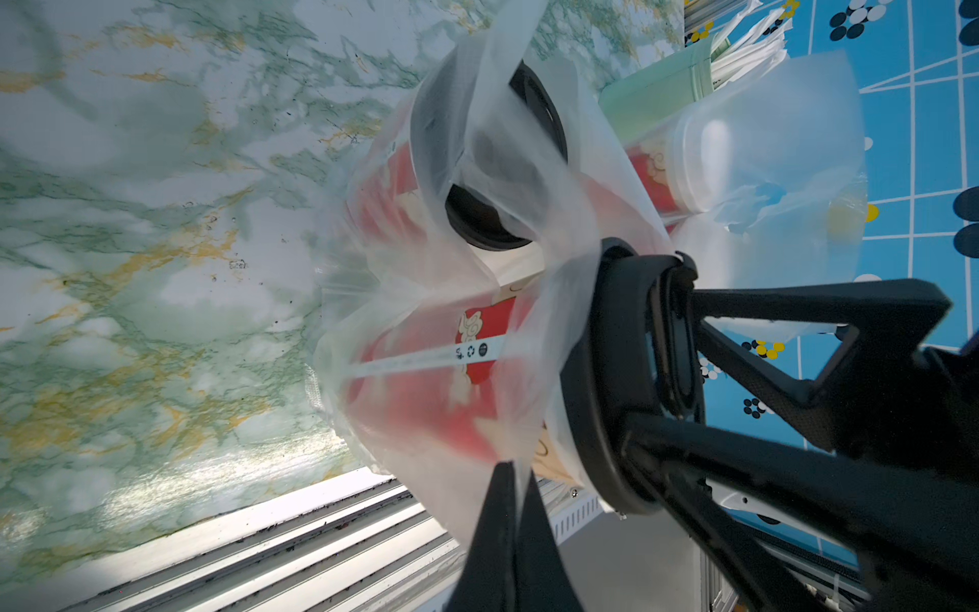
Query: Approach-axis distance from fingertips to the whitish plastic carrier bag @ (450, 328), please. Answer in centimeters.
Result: 6.5 centimeters.
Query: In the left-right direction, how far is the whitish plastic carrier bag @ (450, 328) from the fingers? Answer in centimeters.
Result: 2.4 centimeters to the left.
